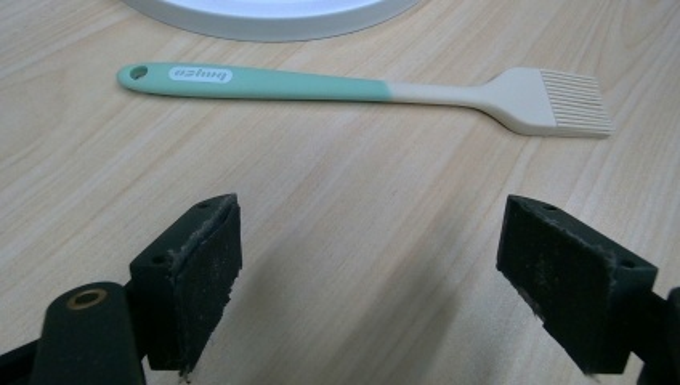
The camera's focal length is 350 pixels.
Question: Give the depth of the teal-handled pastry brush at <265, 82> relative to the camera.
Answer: about 13.9 cm

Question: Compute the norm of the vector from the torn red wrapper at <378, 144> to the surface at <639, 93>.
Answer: not visible

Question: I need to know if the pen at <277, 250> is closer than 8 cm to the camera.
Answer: not in this picture

